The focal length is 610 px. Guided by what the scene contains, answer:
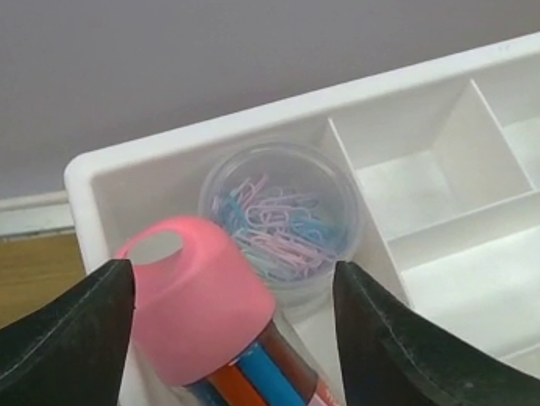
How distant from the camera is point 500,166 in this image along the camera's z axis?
24.4 cm

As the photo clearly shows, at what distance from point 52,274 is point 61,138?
0.11 m

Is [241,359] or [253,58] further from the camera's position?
[253,58]

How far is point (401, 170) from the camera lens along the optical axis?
290 mm

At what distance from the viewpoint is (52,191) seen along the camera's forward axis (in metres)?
0.50

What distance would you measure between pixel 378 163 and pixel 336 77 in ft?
0.50

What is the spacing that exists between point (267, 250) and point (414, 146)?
10.2 centimetres

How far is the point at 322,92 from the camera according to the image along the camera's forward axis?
0.762 feet

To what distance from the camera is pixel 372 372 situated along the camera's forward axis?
0.339 feet

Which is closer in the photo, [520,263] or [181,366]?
[181,366]

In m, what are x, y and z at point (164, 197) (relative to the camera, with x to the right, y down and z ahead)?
(-0.040, -0.002, 0.231)

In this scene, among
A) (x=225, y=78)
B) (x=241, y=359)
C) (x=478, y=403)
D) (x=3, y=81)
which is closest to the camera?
(x=478, y=403)

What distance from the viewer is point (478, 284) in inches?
10.58

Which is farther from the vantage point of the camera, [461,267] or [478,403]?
[461,267]

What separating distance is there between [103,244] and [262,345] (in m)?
0.06

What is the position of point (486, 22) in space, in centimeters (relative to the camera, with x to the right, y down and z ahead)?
(13.9, -11.6, 39.4)

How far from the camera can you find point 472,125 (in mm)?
255

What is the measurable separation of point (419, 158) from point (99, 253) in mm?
162

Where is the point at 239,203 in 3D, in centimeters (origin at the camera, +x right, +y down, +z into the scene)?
(-1.1, 0.0, 22.6)

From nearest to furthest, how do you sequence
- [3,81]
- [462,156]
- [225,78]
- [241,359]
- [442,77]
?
[241,359] < [442,77] < [462,156] < [3,81] < [225,78]

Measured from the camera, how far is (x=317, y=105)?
229mm

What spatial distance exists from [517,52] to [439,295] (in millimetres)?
106

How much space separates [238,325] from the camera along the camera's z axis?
175 millimetres
